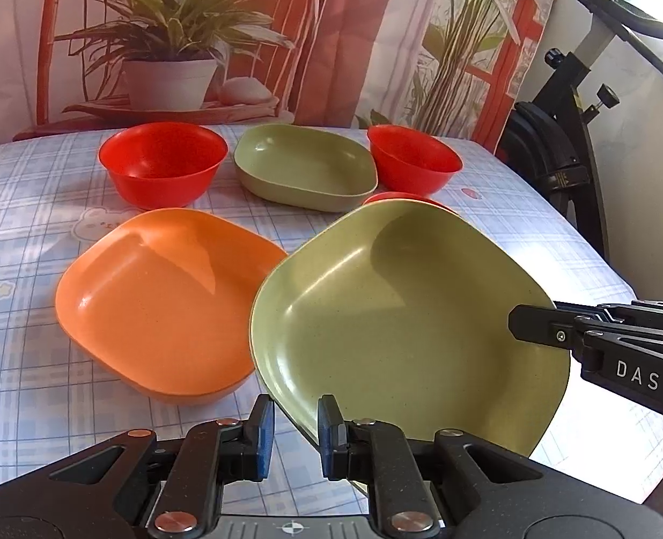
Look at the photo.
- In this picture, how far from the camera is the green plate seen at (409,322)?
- 20.9 cm
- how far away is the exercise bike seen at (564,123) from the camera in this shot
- 80.4 cm
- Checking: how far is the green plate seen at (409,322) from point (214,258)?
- 16.3 cm
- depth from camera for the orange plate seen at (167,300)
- 26.4 cm
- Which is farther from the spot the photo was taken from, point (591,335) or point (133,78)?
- point (133,78)
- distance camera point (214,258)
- 29.9 cm
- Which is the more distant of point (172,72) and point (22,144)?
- point (172,72)
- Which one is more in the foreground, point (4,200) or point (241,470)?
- point (241,470)
